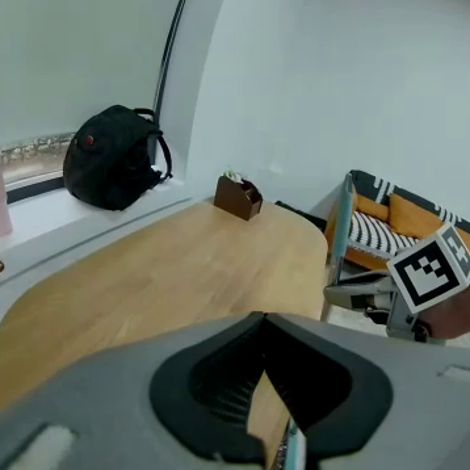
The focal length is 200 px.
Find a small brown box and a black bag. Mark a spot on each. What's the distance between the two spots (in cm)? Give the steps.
Small brown box: pixel (240, 200), depth ≈ 68.9 cm
Black bag: pixel (106, 170), depth ≈ 52.9 cm
Offset across the image ≈ 42.6 cm
Depth offset = 68.9 - 52.9 = 16.0 cm
Total distance = √(offset across the image² + depth offset²) = √(42.6² + 16.0²) = 45.5 cm
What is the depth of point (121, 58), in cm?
58.8
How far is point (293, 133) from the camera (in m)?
1.694
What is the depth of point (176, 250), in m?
0.478
